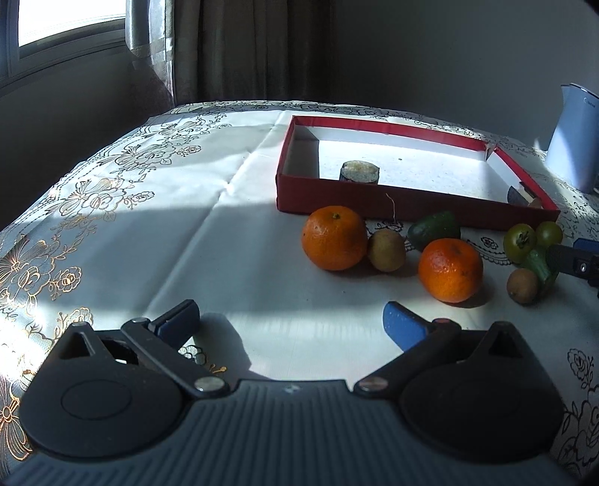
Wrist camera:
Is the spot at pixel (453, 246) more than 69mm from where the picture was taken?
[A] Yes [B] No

[A] Yes

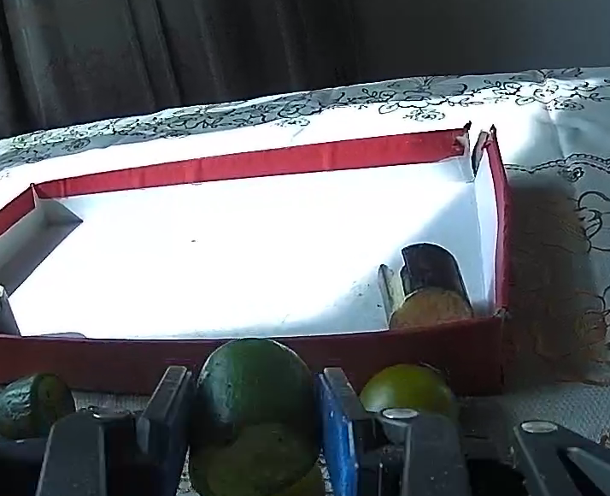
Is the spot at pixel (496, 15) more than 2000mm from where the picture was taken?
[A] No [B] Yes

[A] No

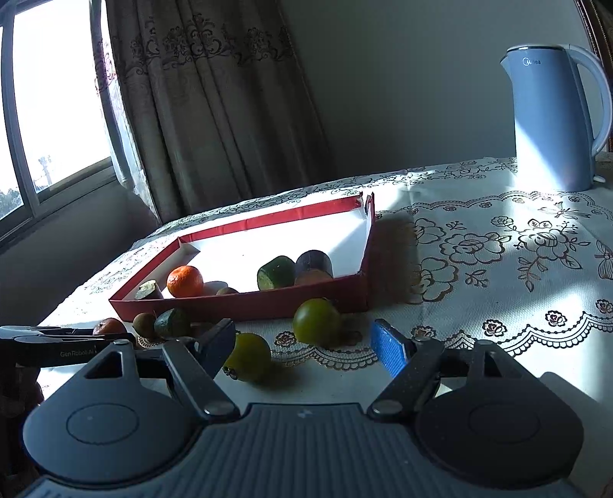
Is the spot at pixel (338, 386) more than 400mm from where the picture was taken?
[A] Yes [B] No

[B] No

